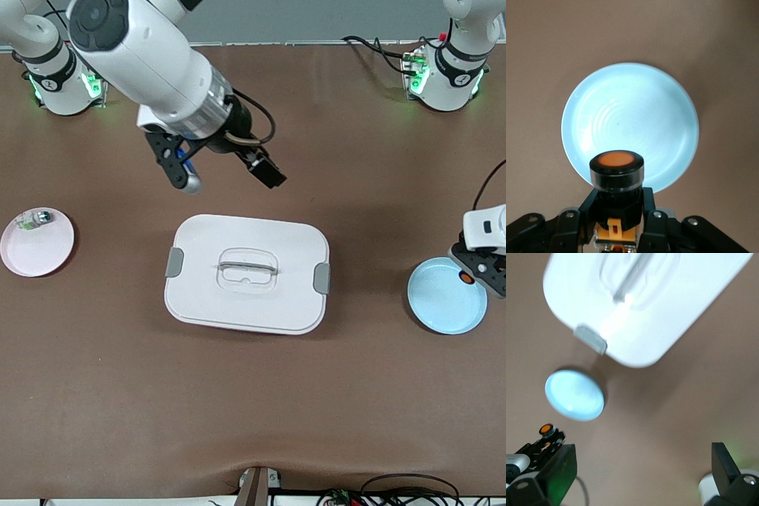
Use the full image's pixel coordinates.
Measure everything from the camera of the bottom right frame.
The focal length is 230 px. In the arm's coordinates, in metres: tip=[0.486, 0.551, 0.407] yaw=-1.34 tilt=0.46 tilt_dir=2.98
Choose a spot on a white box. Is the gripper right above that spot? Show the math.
White box: at (652, 285)
Going straight down, the gripper lands at: (679, 321)
Error right in the picture ≈ -0.044 m
Error up in the picture ≈ 0.057 m
Picture right, in the arm's axes = (cos(yaw), sin(yaw)) = (cos(-1.34), sin(-1.34)) = (0.229, -0.973)
Picture up, in the arm's axes = (-sin(yaw), cos(yaw)) = (0.973, 0.229)
Move = error right × picture right + error up × picture up = -0.044 × (0.229, -0.973) + 0.057 × (0.973, 0.229) = (0.045, 0.056) m
New position = tip + move = (0.486, 0.551) + (0.045, 0.056) = (0.531, 0.607) m
Distance to move = √(0.045² + 0.056²) = 0.072 m
Lined up (within 0.02 m)? 0.072 ≥ 0.02, so no
